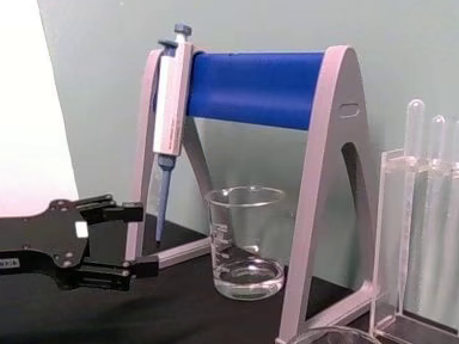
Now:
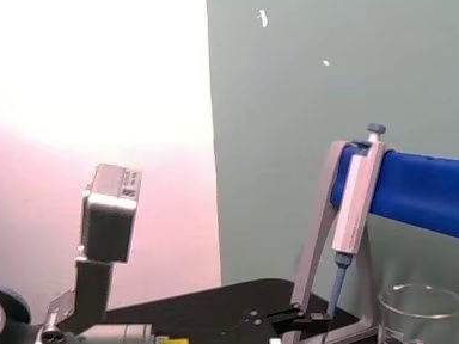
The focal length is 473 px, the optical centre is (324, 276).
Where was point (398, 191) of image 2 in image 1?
[208, 89]
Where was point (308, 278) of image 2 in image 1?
[142, 190]
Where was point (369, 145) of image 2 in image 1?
[176, 45]
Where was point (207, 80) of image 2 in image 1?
[35, 7]
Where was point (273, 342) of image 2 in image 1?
[78, 224]
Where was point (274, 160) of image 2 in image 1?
[115, 89]
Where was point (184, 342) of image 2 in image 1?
out of view
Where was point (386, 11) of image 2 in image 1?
out of view
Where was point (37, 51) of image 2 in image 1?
out of view
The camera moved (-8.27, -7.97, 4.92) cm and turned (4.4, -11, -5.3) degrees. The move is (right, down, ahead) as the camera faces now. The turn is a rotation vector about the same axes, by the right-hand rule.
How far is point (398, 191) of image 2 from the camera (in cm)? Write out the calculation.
In image 1: (208, 89)
Lens distortion: small
Without the rotation = (208, 89) rotated by (-4.4, 11, 5.3) degrees = (318, 129)
Disparity in x = 318 - 398 = -80 px
Pixels from centre = 318 - 324 = -6 px
Depth = (focal length · move right - pixels from centre · move ahead) / disparity = (473 · (-8.27) - (-6) · 4.92) / (-80) = (-3911.71 - (-29.52)) / (-80) = -3882.19 / (-80) = 48.5 cm
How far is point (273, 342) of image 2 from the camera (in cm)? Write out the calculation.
In image 1: (78, 224)
Lens distortion: small
Without the rotation = (78, 224) rotated by (-4.4, 11, 5.3) degrees = (189, 246)
Disparity in y = 246 - 342 = -96 px
Pixels from centre = 246 - 276 = -30 px
Depth = (focal length · move down - pixels from centre · move ahead) / disparity = (473 · (-7.97) - (-30) · 4.92) / (-96) = (-3769.81 - (-147.6)) / (-96) = -3622.21 / (-96) = 37.7 cm
